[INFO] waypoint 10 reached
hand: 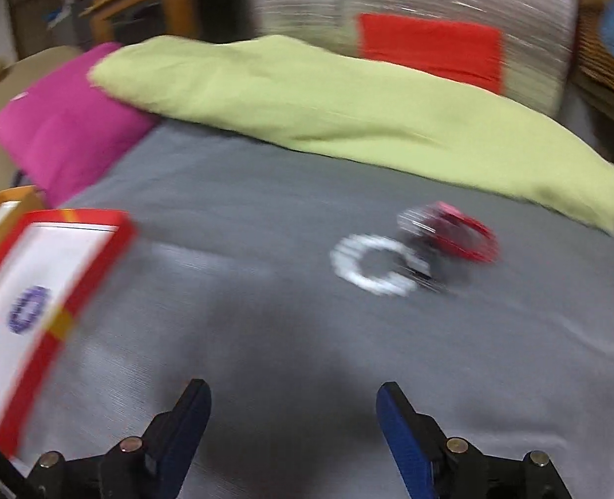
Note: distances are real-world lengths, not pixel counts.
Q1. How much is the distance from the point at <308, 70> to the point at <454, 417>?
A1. ~459 mm.

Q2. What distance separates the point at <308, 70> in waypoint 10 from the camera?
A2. ~402 mm.

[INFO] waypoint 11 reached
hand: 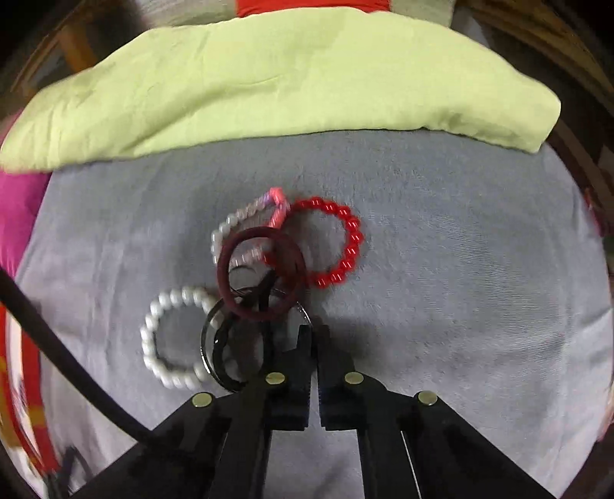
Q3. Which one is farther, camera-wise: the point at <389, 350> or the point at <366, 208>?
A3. The point at <366, 208>.

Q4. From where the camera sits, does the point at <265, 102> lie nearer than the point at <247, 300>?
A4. No.

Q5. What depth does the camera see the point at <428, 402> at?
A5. ~64 mm.

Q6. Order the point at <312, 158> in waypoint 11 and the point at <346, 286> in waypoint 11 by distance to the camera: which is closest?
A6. The point at <346, 286> in waypoint 11.

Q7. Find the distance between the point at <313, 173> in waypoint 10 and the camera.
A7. ~364 mm.

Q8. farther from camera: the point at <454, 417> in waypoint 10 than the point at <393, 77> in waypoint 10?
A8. No.

